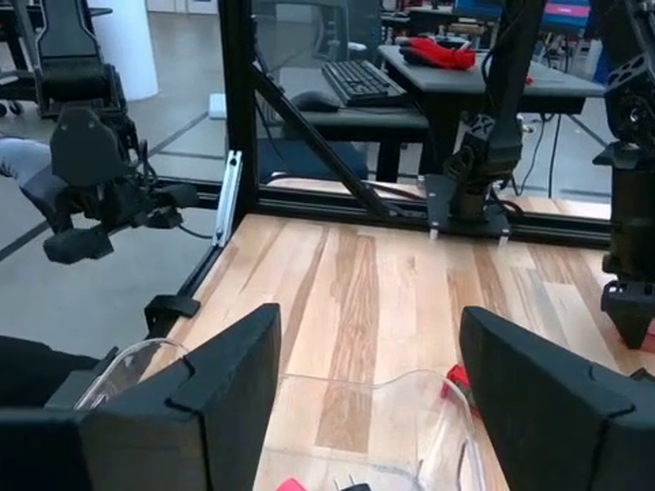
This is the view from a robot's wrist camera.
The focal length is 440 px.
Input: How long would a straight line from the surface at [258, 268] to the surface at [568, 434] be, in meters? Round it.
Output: Around 0.57 meters.
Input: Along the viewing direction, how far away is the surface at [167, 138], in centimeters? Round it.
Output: 343 centimeters, roughly.
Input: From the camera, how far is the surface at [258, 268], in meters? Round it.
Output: That's 0.62 meters.
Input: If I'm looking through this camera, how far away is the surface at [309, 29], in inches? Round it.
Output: It's about 77 inches away.
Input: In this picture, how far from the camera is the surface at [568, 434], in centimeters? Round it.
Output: I'd estimate 7 centimeters.
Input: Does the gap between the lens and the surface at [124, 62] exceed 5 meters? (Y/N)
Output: N
